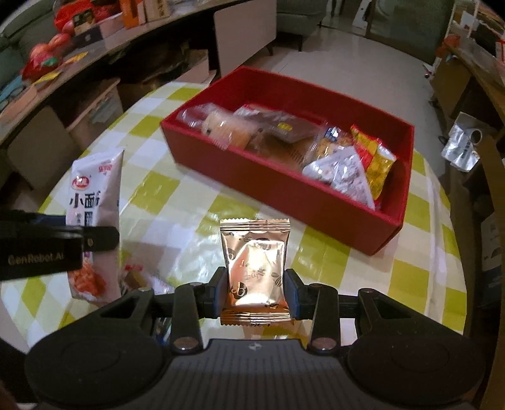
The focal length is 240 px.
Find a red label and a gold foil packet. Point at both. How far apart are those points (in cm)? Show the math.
Red label: pixel (79, 183), depth ≈ 15.7 cm
Gold foil packet: pixel (255, 247), depth ≈ 14.6 cm
Gap across the image ≈ 15.6 cm
Depth gap = 15.7 - 14.6 = 1.1 cm
Distance = sqrt(gap across the image^2 + depth gap^2) = sqrt(15.6^2 + 1.1^2) = 15.6 cm
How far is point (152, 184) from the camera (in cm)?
29.5
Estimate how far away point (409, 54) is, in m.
1.397
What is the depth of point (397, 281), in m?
0.220
